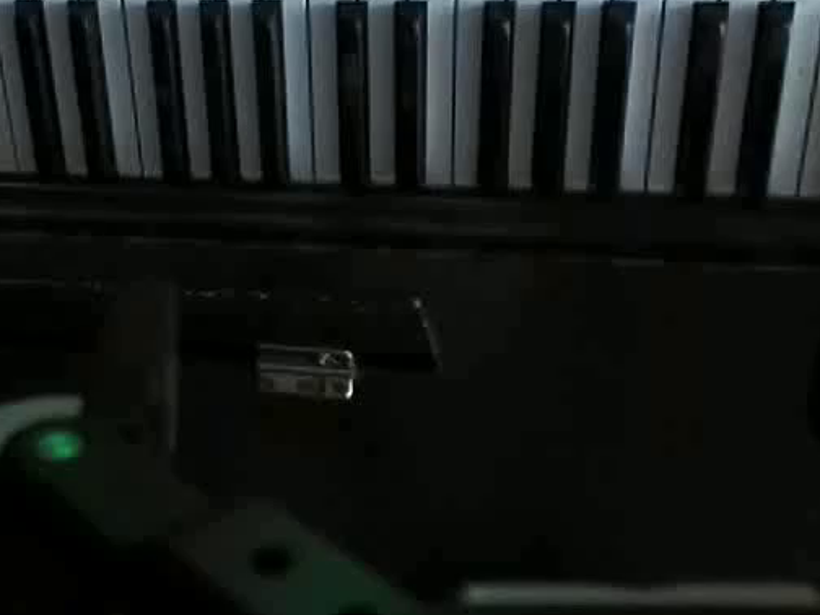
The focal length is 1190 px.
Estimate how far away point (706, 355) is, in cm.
54.8
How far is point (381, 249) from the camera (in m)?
0.607
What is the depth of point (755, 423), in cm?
52.6
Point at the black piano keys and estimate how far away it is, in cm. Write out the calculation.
Position in the image: (270, 96)
Endpoints: (266, 0), (274, 185)
Size in pixels = √((274 − 266)² + (185 − 0)²) = 185 px
Real size ≈ 9.8 cm
Depth = focal length × real size ÷ size in pixels = 1190 × 9.8 ÷ 185 = 63.0 cm
